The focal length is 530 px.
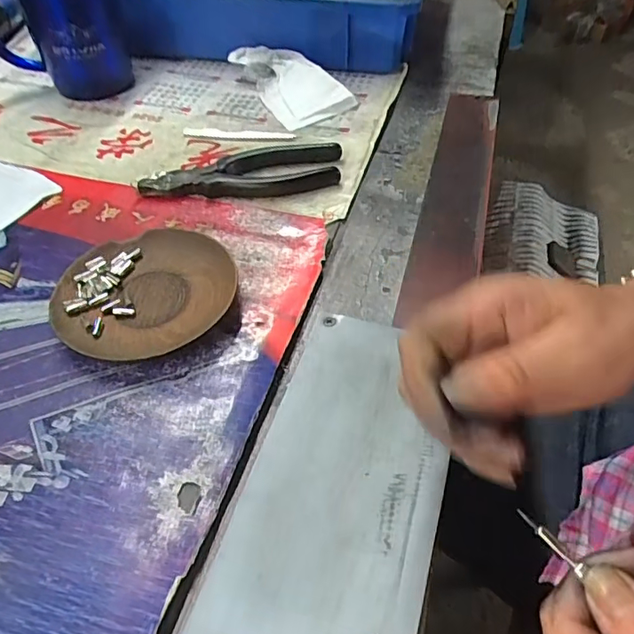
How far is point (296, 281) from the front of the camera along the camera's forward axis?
36.2cm

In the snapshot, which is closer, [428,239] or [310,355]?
[310,355]

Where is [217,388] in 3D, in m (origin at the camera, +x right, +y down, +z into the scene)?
(-0.058, 0.042, 0.308)

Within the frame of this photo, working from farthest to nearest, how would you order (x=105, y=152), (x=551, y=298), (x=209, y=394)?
(x=105, y=152)
(x=209, y=394)
(x=551, y=298)

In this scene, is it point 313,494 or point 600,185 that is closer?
point 313,494

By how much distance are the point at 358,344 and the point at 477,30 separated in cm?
50.9

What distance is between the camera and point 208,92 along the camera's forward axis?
54.4 cm

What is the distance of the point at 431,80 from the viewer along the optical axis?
1.828ft

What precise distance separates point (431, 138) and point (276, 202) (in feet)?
0.536

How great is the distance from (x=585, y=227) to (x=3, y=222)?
1231mm

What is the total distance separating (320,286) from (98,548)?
203 mm

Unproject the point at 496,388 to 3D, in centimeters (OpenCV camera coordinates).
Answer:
(7.0, 2.8, 20.6)

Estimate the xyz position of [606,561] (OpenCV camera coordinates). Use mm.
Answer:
(107, 90, 195)

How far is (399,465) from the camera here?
267 mm

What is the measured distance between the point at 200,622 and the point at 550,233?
3.895 ft

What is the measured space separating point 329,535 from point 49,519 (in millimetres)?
139

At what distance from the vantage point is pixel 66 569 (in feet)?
0.803

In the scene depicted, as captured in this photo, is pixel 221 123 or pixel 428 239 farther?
pixel 221 123

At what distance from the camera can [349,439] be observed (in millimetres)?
276

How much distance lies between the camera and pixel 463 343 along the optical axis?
0.223m

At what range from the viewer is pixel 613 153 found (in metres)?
1.535

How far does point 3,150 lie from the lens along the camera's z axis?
1.543ft

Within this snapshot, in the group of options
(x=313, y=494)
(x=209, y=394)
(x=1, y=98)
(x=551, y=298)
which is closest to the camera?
(x=551, y=298)
